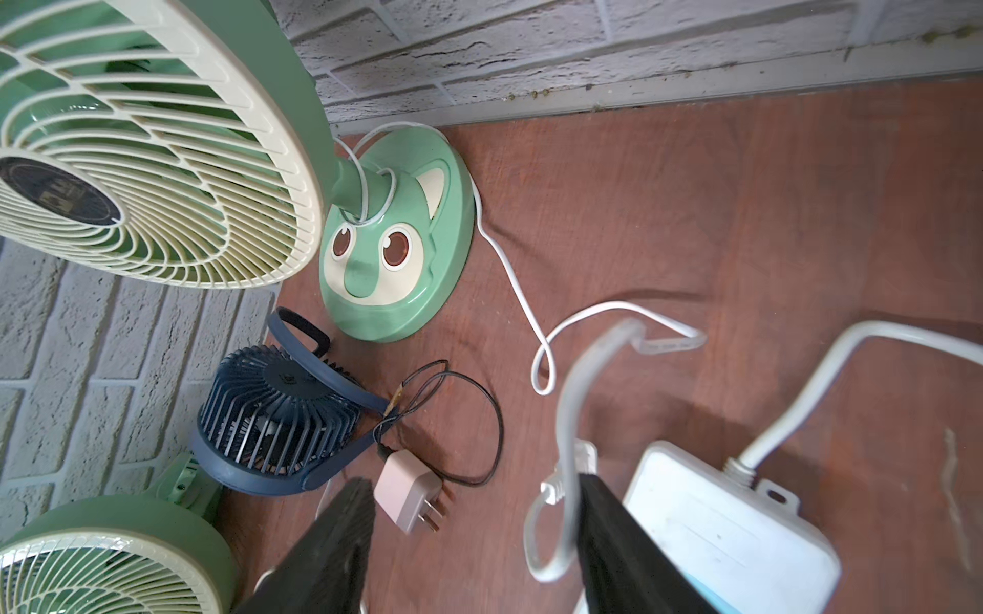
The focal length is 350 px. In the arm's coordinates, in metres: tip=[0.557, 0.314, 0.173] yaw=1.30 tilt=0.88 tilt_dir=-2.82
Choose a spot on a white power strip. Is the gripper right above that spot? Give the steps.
White power strip: pixel (759, 561)
Spot straight below the gripper: (616, 438)
Offset right in the image ≈ 0.066 m
Offset up in the image ≈ -0.042 m
Image right, in the arm's axes = (cos(yaw), sin(yaw)) = (cos(1.30), sin(1.30)) = (0.267, 0.964)
Image up, in the arm's axes = (-sin(yaw), cos(yaw)) = (-0.964, 0.267)
Move = offset right · image right + offset up · image up = 0.066 · (0.267, 0.964) + (-0.042) · (-0.964, 0.267) = (0.058, 0.052) m
New position = tip + move = (0.557, 0.314) + (0.058, 0.052) = (0.615, 0.366) m
Distance to move = √(0.058² + 0.052²) = 0.078 m
Lined up (within 0.02 m)? 0.078 ≥ 0.02, so no
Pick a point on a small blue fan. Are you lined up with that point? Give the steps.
Small blue fan: pixel (284, 408)
Spot straight below the gripper: (616, 438)
Offset right in the image ≈ -0.237 m
Offset up in the image ≈ 0.012 m
Image right, in the arm's axes = (cos(yaw), sin(yaw)) = (cos(1.30), sin(1.30)) = (0.267, 0.964)
Image up, in the arm's axes = (-sin(yaw), cos(yaw)) = (-0.964, 0.267)
Move = offset right · image right + offset up · image up = -0.237 · (0.267, 0.964) + 0.012 · (-0.964, 0.267) = (-0.075, -0.225) m
New position = tip + move = (0.557, 0.314) + (-0.075, -0.225) = (0.482, 0.089) m
Distance to move = √((-0.075)² + (-0.225)²) = 0.237 m
Lined up (within 0.02 m)? 0.237 ≥ 0.02, so no
